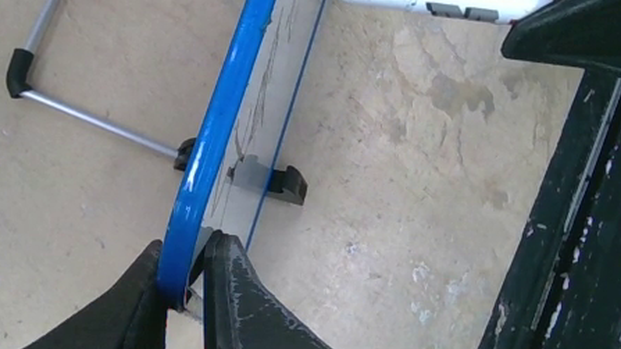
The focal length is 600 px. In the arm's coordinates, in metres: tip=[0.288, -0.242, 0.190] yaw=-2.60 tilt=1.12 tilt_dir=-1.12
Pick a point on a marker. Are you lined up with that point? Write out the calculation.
Marker: at (493, 6)
Going straight down, the gripper lands at: (195, 247)
Offset right in the image: about 0.094 m
Offset up in the image: about 0.078 m
Image right, in the arm's axes = (cos(yaw), sin(yaw)) = (cos(-2.60), sin(-2.60)) = (-0.857, -0.516)
Image up, in the arm's axes = (-sin(yaw), cos(yaw)) = (0.516, -0.857)
Move = offset right * image right + offset up * image up = 0.094 * (-0.857, -0.516) + 0.078 * (0.516, -0.857) = (-0.040, -0.115) m
Goal = tip + move = (0.288, -0.242) + (-0.040, -0.115) = (0.248, -0.357) m
Length of the move = sqrt((-0.040)^2 + (-0.115)^2) = 0.122 m
Lined up (within 0.02 m)? 0.122 >= 0.02, so no
